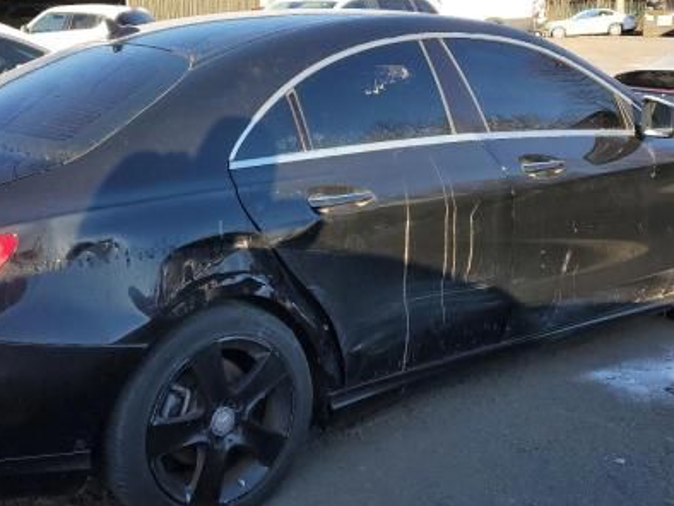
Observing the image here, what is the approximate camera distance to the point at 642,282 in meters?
4.32

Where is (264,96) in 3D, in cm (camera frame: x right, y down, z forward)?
(-25, -53, 300)

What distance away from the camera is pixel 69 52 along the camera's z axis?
3.60 meters

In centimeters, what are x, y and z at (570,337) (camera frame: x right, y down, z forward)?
(106, 38, 414)

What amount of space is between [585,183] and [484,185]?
0.62 meters

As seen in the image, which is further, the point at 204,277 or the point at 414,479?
the point at 414,479

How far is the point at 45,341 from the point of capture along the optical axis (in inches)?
93.9

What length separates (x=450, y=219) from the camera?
341cm

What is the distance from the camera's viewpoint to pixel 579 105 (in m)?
4.07

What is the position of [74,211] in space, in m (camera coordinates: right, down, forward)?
(-0.75, -0.12, 2.48)

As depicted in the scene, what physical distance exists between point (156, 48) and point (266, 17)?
509mm

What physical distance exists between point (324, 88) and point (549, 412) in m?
1.67

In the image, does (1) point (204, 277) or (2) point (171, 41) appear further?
(2) point (171, 41)

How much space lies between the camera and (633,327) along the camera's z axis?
4760mm

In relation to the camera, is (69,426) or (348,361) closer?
(69,426)

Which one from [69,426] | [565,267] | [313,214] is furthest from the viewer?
[565,267]

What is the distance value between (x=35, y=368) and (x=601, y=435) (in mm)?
2265

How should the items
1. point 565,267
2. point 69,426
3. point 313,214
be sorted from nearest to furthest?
point 69,426 → point 313,214 → point 565,267

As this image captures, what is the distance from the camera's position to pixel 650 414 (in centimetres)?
380

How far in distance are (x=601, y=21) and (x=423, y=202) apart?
44.7 metres

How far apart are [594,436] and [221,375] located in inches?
63.8

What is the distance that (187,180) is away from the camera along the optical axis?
8.94 ft

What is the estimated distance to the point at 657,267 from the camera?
4.36 metres
